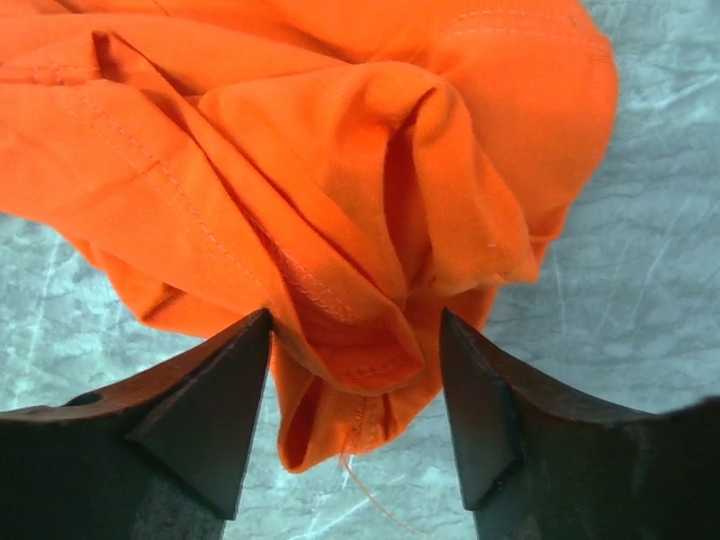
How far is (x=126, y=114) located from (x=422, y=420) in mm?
151

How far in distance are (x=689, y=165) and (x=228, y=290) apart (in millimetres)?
156

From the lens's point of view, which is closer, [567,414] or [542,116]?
[567,414]

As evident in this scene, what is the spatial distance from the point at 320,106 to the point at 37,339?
0.181 m

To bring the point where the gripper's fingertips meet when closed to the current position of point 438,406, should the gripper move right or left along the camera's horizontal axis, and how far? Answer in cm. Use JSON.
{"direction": "right", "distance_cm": 3.3}

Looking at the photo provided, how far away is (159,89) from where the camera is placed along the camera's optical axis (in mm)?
130

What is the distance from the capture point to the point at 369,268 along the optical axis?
126mm

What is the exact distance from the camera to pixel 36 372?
0.205m

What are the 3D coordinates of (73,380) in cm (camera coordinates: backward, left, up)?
(-20.3, 13.7, -5.2)

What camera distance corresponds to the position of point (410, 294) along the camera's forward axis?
0.140 m

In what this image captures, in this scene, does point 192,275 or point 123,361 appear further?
point 123,361

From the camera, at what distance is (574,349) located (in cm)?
16.6

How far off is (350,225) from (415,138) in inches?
1.19

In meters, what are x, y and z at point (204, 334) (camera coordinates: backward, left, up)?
(-0.166, 0.062, -0.025)

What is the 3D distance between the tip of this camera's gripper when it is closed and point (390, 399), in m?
0.031

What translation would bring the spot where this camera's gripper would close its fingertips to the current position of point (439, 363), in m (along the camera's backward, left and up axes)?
(-0.006, -0.030, -0.015)

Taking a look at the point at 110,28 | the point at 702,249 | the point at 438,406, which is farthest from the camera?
the point at 438,406

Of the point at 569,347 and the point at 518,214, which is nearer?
the point at 518,214

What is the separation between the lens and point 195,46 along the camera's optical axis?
0.130 metres

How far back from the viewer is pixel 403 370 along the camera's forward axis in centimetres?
14.1

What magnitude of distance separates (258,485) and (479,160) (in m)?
0.177

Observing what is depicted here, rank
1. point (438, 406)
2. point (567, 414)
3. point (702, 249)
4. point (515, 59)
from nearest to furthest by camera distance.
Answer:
point (567, 414), point (515, 59), point (702, 249), point (438, 406)

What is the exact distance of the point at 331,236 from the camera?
0.124 metres

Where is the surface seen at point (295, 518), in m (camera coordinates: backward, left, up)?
(-0.204, 0.034, -0.116)

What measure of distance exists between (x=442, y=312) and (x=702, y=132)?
103 millimetres

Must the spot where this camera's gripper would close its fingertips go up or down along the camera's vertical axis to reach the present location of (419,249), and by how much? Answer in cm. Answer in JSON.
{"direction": "up", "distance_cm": 2.4}

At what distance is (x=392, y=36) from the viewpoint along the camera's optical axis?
138 millimetres
